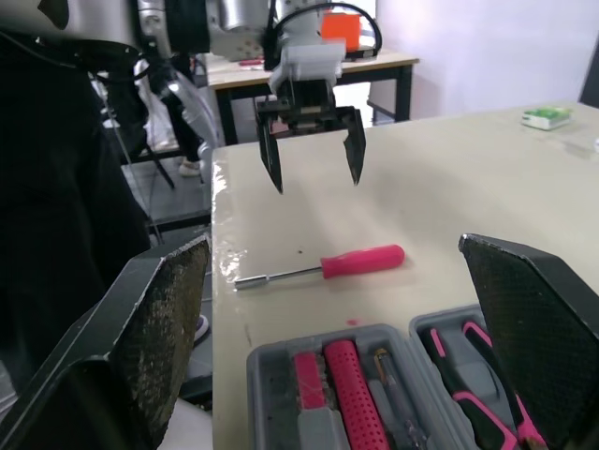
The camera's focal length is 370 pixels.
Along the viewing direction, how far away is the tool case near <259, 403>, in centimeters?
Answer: About 24.6 centimeters from the camera.
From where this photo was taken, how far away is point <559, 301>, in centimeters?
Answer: 6.3 centimeters, roughly.
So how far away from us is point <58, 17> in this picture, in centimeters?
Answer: 28.3 centimeters from the camera.
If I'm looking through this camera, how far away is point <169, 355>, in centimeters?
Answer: Maybe 7.0 centimeters.
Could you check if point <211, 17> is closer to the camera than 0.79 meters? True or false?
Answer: true
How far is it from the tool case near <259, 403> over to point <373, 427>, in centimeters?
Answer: That's roughly 7.6 centimeters.
